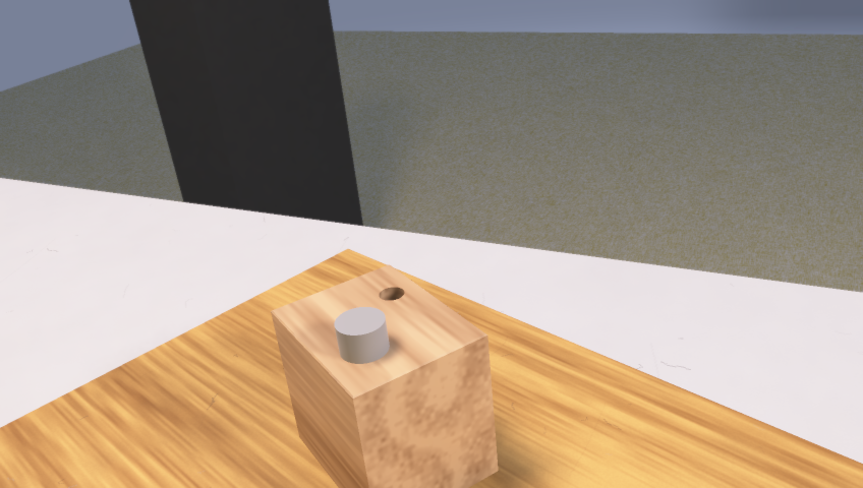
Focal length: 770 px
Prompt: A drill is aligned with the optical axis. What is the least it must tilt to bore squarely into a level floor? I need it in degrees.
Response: 63 degrees

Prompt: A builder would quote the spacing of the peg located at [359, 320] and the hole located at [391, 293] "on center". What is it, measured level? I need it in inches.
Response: 1.3 inches

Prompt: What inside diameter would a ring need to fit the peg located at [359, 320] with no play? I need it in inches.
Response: 0.6 inches

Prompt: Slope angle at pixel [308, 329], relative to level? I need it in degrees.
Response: 0 degrees

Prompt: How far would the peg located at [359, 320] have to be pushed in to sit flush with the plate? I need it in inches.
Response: 0.4 inches

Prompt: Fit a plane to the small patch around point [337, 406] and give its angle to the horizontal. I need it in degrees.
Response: 90 degrees

